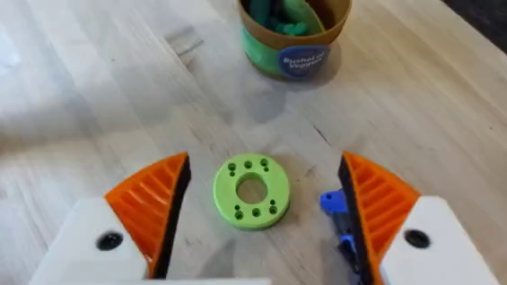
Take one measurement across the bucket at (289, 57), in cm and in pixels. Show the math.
Physical size ≈ 11.0 cm
Opposite edges: (242, 39), (334, 39)
Apparent size = 334 - 242 = 92 px
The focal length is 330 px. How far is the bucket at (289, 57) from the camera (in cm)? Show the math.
Distance = focal length × physical size / apparent size = 330 × 11.0 / 92 = 39.5 cm
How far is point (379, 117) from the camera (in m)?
0.418
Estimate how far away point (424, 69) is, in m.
0.450
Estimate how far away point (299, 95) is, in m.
0.431
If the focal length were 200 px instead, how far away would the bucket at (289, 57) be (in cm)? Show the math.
Distance = focal length × physical size / apparent size = 200 × 11.0 / 92 = 23.9 cm
